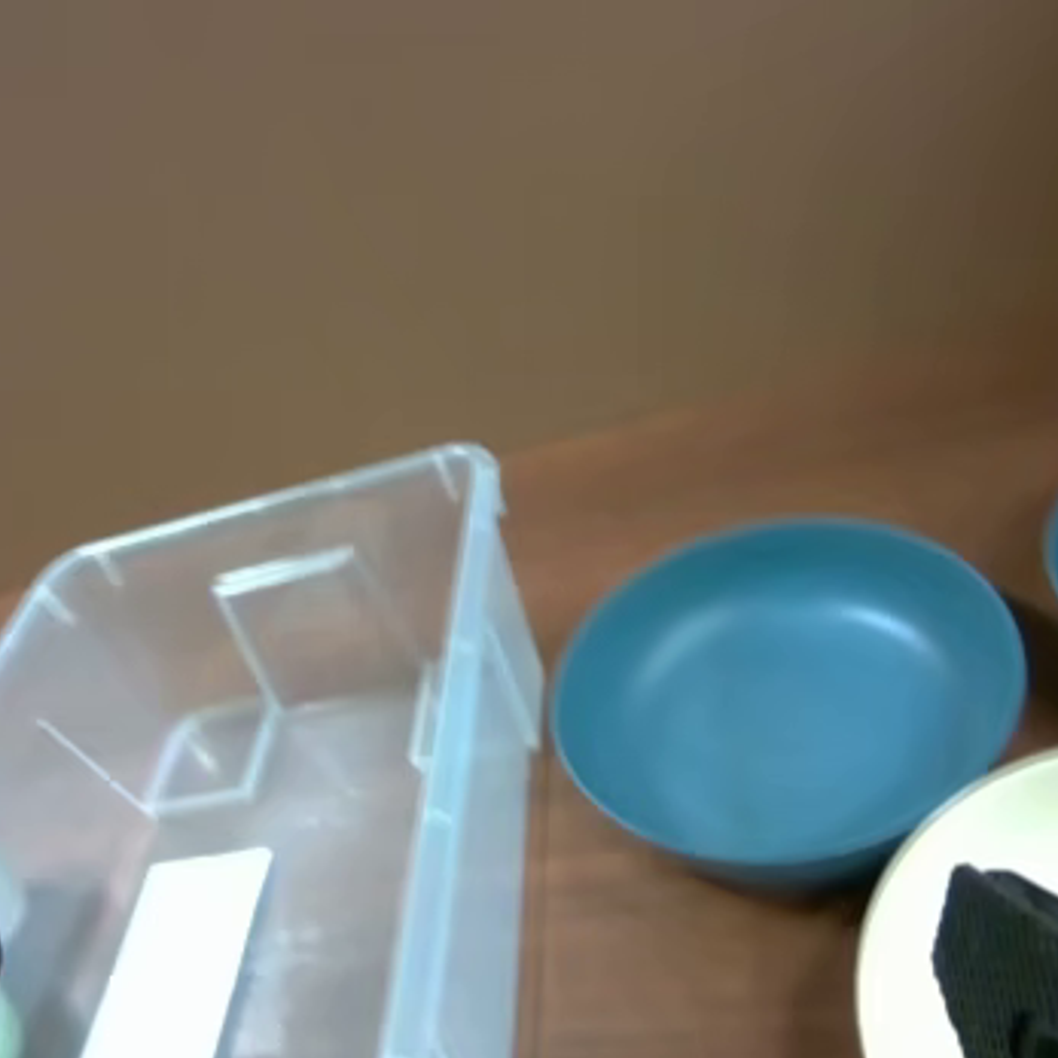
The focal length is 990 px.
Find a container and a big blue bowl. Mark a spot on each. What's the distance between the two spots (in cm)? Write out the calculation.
Container: pixel (251, 687), depth ≈ 61.2 cm
Big blue bowl: pixel (788, 681), depth ≈ 48.3 cm
Gap in the image plane ≈ 29.4 cm
Depth gap = 61.2 - 48.3 = 12.9 cm
Total distance = √(gap in the image plane² + depth gap²) = √(29.4² + 12.9²) = 32.1 cm
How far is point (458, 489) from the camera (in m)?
0.511
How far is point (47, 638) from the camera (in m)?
0.548
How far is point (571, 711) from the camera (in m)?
0.466
